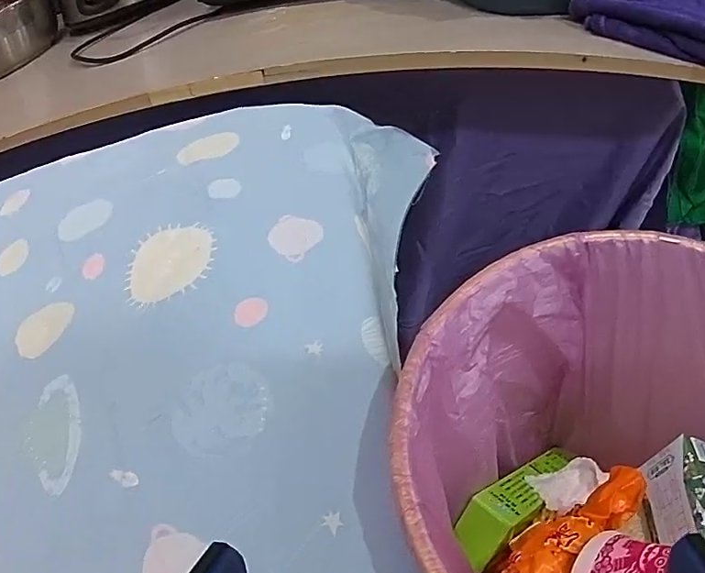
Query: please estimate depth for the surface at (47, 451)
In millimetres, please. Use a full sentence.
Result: From where the picture was taken, the surface at (47, 451) is about 261 millimetres away.
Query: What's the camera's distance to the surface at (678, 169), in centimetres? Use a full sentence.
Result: The range from the camera to the surface at (678, 169) is 60.9 centimetres.
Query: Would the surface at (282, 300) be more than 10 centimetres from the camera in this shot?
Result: yes
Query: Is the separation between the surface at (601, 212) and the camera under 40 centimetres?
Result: no
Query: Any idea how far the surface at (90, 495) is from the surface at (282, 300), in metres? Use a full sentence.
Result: The direct distance between the surface at (90, 495) and the surface at (282, 300) works out to 0.146 metres.
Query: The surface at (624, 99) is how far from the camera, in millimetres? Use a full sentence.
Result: In camera coordinates, the surface at (624, 99) has a depth of 560 millimetres.
